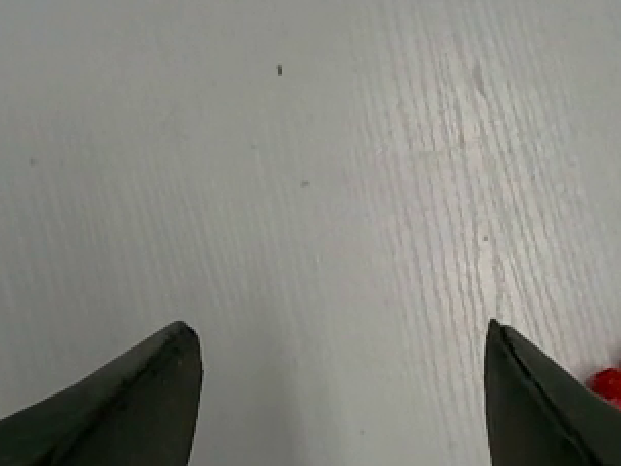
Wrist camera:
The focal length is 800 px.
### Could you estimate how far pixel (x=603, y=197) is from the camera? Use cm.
Roughly 30.6 centimetres.

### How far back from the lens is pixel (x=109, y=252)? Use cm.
About 30.6 centimetres.

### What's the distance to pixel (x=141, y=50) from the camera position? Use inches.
Close to 12.3 inches.

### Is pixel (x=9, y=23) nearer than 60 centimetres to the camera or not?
yes

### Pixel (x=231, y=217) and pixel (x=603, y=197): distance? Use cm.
Straight line: 14.4 centimetres.

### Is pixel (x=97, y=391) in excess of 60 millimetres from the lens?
yes

